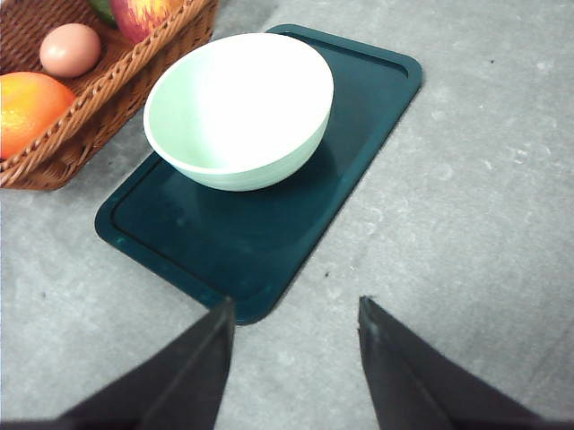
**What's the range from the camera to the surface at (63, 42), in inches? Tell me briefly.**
In this image, the depth of the surface at (63, 42) is roughly 14.5in.

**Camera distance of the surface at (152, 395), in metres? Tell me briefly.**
From the lens, the surface at (152, 395) is about 0.074m away.

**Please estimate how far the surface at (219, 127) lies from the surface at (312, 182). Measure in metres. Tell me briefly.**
Going straight from the surface at (219, 127) to the surface at (312, 182) covers 0.090m.

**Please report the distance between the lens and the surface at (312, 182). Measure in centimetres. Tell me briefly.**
Seen from the camera, the surface at (312, 182) lies at a depth of 30.6cm.

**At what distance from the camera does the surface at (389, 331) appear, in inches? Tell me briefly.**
The surface at (389, 331) is at a depth of 4.0in.

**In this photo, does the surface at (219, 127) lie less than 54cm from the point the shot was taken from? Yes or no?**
Yes.

